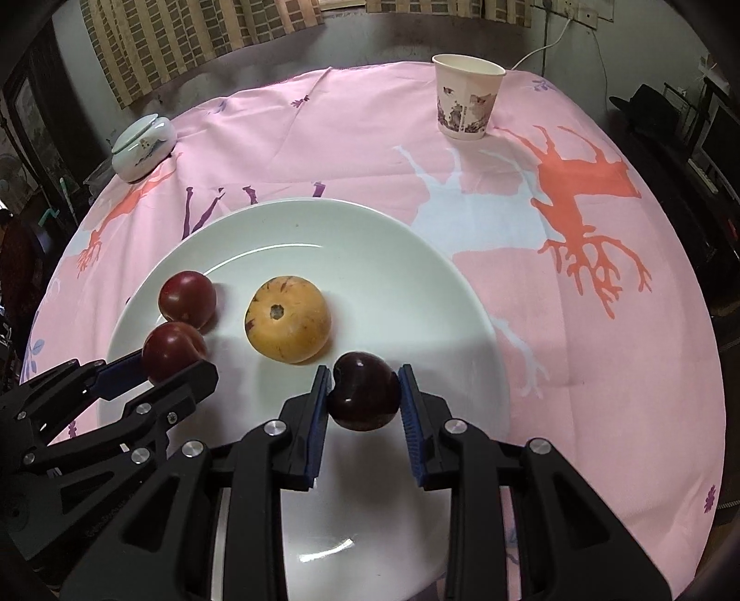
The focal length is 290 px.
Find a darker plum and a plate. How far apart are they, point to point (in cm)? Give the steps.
Darker plum: at (366, 390), depth ≈ 10.6 cm
Plate: at (370, 245), depth ≈ 16.6 cm
Gap in the image plane ≈ 6.8 cm
Depth gap = 16.6 - 10.6 = 6.0 cm
Straight-line distance = sqrt(gap in the image plane^2 + depth gap^2) = sqrt(6.8^2 + 6.0^2) = 9.1 cm
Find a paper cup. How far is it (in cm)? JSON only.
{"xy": [466, 95], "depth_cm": 19.8}
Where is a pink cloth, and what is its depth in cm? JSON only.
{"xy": [601, 323], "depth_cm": 13.6}
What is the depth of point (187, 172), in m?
0.29
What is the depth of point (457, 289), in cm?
13.4
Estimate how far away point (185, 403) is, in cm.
9.7
